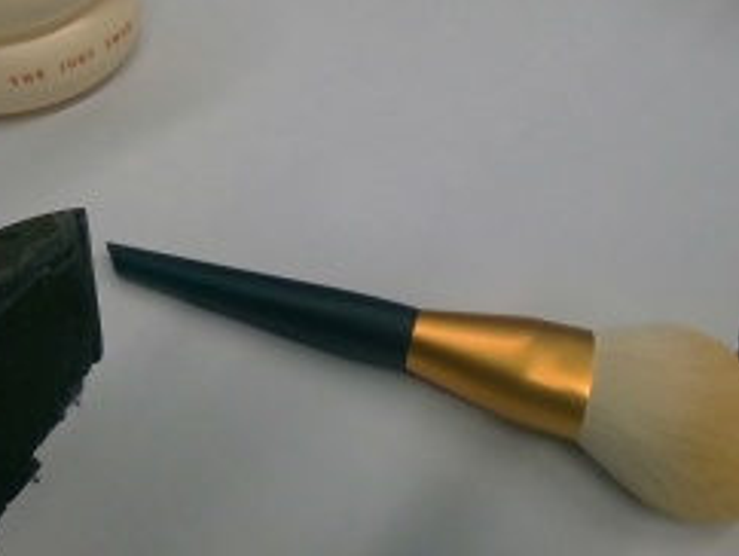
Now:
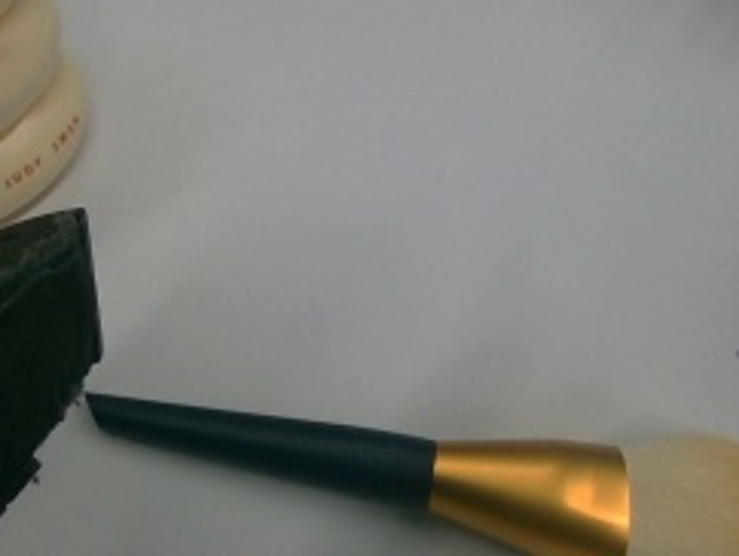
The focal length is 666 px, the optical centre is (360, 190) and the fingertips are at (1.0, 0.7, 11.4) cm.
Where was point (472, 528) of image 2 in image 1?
[444, 386]
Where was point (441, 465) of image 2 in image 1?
[420, 330]
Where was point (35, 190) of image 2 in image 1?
[87, 82]
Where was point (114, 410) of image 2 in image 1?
[133, 258]
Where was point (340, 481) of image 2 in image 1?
[327, 334]
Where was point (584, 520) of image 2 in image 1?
[549, 387]
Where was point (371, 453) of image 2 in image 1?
[357, 314]
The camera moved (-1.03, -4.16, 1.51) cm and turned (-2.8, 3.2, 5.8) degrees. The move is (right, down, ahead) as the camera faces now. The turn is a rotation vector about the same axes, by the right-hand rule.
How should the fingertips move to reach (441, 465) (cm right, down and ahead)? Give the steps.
In image 1: (420, 330)
Lens distortion: small
Without the rotation = (420, 330) rotated by (2.8, -3.2, -5.8) degrees = (394, 291)
Disparity in y = 291 - 465 = -174 px
Pixels from centre = 291 - 190 = 101 px
Depth = (focal length · move down - pixels from centre · move ahead) / disparity = (666 · (-4.16) - 101 · 1.51) / (-174) = (-2770.56 - 152.51) / (-174) = -2923.07 / (-174) = 16.8 cm
Right of the camera = (x - centre x) · depth / focal length = (441 - 360) · 16.8 / 666 = 2.0 cm
Down from the camera = (y - centre y) · depth / focal length = (465 - 190) · 16.8 / 666 = 6.9 cm
Offset = (right, down, depth) - fingertips = (2.0, 6.9, 16.8) - (1.0, 0.7, 11.4) = (1.0, 6.2, 5.4) cm
If I closed now, would that point be between the fingertips? no
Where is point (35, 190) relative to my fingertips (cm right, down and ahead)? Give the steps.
In image 1: (87, 82)
Lens distortion: small
Without the rotation = (87, 82) rotated by (2.8, -3.2, -5.8) degrees = (28, 76)
Disparity in y = 76 - 190 = -114 px
Pixels from centre = 76 - 190 = -114 px
Depth = (focal length · move down - pixels from centre · move ahead) / disparity = (666 · (-4.16) - (-114) · 1.51) / (-114) = (-2770.56 - (-172.14)) / (-114) = -2598.42 / (-114) = 22.8 cm
Right of the camera = (x - centre x) · depth / focal length = (35 - 360) · 22.8 / 666 = -11.1 cm
Down from the camera = (y - centre y) · depth / focal length = (190 - 190) · 22.8 / 666 = 0.0 cm
Offset = (right, down, depth) - fingertips = (-11.1, 0.0, 22.8) - (1.0, 0.7, 11.4) = (-12.1, -0.7, 11.4) cm
If I closed now, would that point be between the fingertips? no
